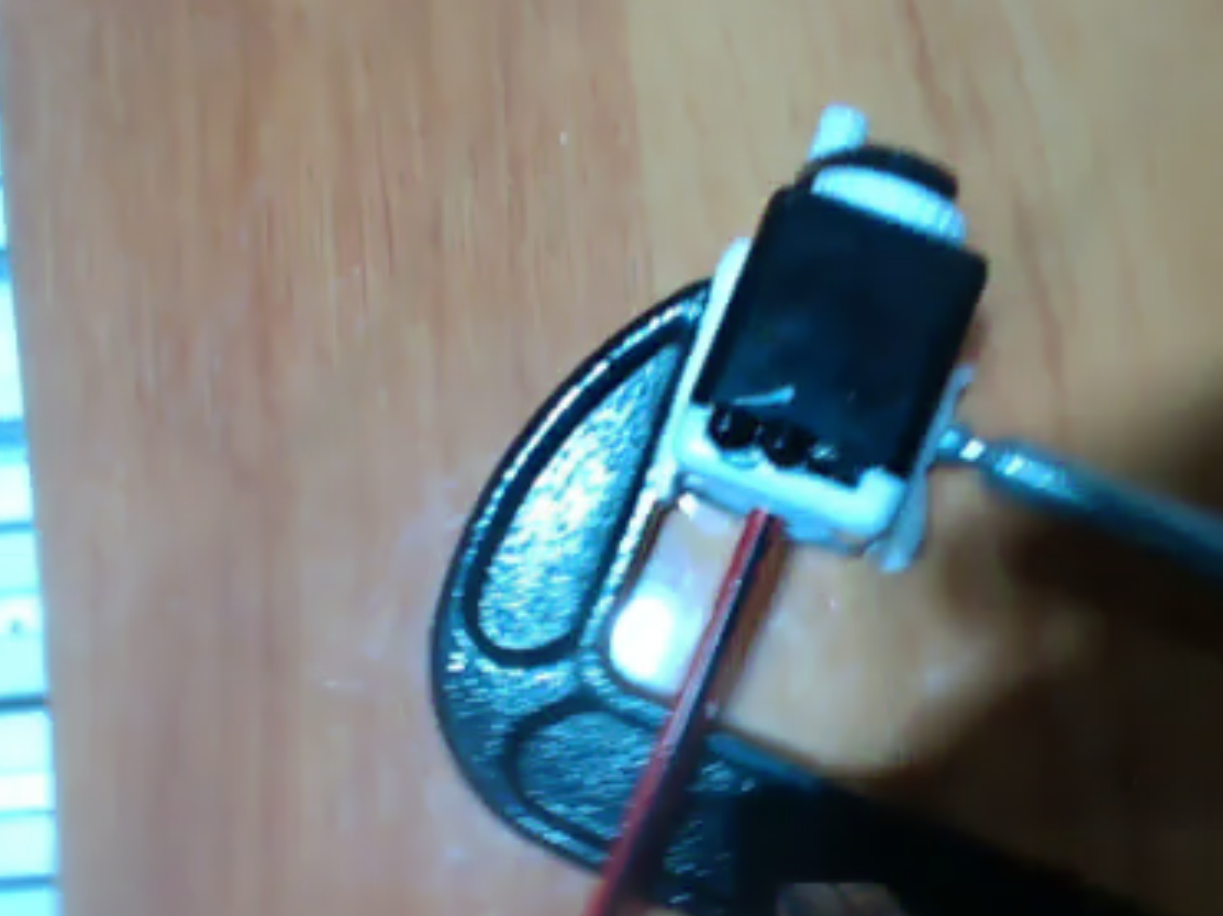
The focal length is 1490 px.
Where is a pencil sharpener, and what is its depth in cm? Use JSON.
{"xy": [825, 377], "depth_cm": 28.1}
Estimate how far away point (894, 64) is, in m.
0.362
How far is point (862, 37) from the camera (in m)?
0.362
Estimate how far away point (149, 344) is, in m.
0.382
